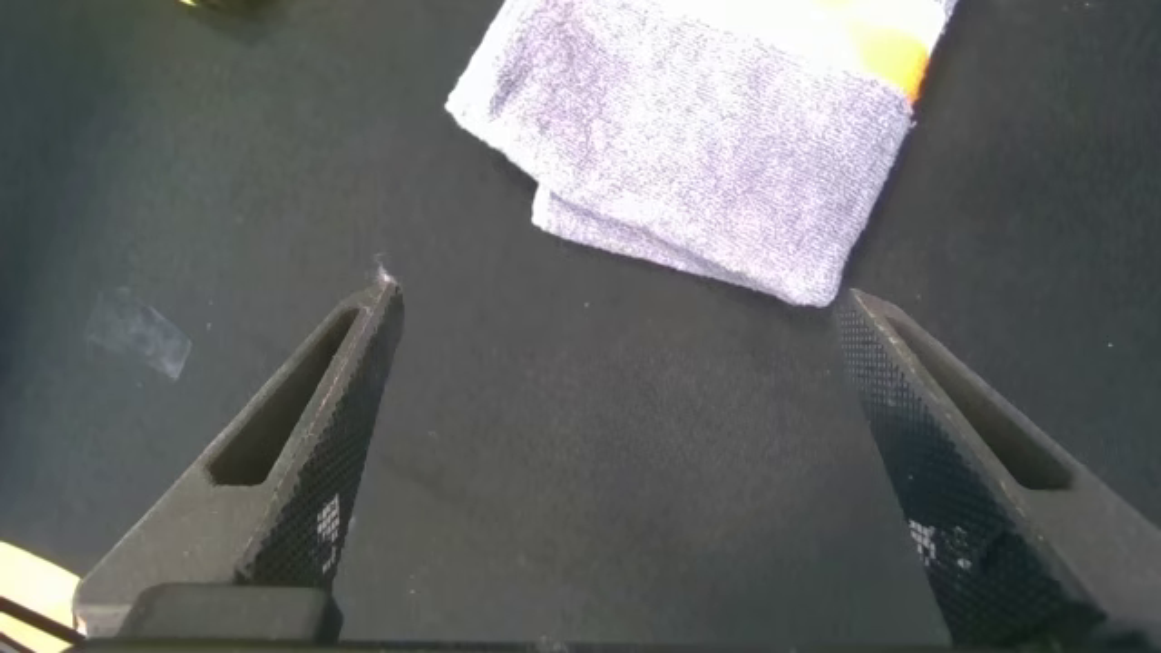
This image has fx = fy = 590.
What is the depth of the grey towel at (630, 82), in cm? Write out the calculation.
Physical span ~ 16.8 cm
Edge pixels: (482, 40), (894, 158)
Span in pixels = sqrt((894 - 482)**2 + (158 - 40)**2) = 429 px
Distance from the camera = focal length * physical span / span in pixels = 590 * 16.8 / 429 = 23.1 cm
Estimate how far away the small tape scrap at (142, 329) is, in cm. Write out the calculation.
Physical span ~ 2.8 cm
Edge pixels: (131, 354), (152, 308)
Span in pixels = sqrt((152 - 131)**2 + (354 - 308)**2) = 51 px
Distance from the camera = focal length * physical span / span in pixels = 590 * 2.8 / 51 = 32.4 cm
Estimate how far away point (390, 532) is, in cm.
30.5
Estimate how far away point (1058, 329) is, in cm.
26.5
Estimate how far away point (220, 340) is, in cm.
31.0
